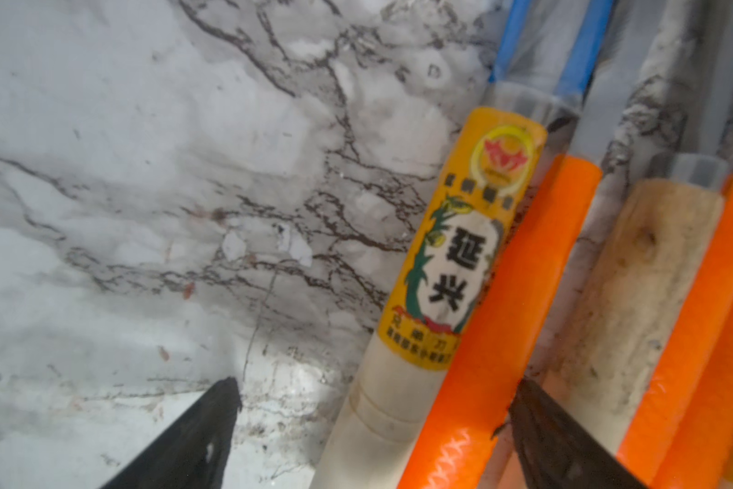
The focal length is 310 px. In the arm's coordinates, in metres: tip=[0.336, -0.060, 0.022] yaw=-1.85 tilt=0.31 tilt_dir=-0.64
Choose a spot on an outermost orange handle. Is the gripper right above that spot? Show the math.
Outermost orange handle: at (456, 441)
Going straight down, the gripper lands at: (367, 393)
Error right in the picture ≈ 0.026 m
Error up in the picture ≈ -0.011 m
Picture right, in the arm's axes = (cos(yaw), sin(yaw)) = (cos(-1.85), sin(-1.85)) = (-0.276, -0.961)
Picture up, in the arm's axes = (-sin(yaw), cos(yaw)) = (0.961, -0.276)
Move = error right * picture right + error up * picture up = 0.026 * (-0.276, -0.961) + (-0.011) * (0.961, -0.276) = (-0.018, -0.022) m
Goal = tip + move = (0.336, -0.060) + (-0.018, -0.022) = (0.318, -0.082) m
Distance to move = sqrt((-0.018)^2 + (-0.022)^2) = 0.028 m
Lined up (within 0.02 m)? 0.028 >= 0.02, so no
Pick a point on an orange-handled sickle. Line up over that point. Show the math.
Orange-handled sickle: at (692, 467)
Going straight down, the gripper lands at: (367, 393)
Error right in the picture ≈ 0.117 m
Error up in the picture ≈ -0.034 m
Picture right, in the arm's axes = (cos(yaw), sin(yaw)) = (cos(-1.85), sin(-1.85)) = (-0.276, -0.961)
Picture up, in the arm's axes = (-sin(yaw), cos(yaw)) = (0.961, -0.276)
Move = error right * picture right + error up * picture up = 0.117 * (-0.276, -0.961) + (-0.034) * (0.961, -0.276) = (-0.065, -0.103) m
Goal = tip + move = (0.336, -0.060) + (-0.065, -0.103) = (0.271, -0.163) m
Distance to move = sqrt((-0.065)^2 + (-0.103)^2) = 0.122 m
Lined up before the move (within 0.02 m)? 0.122 >= 0.02, so no
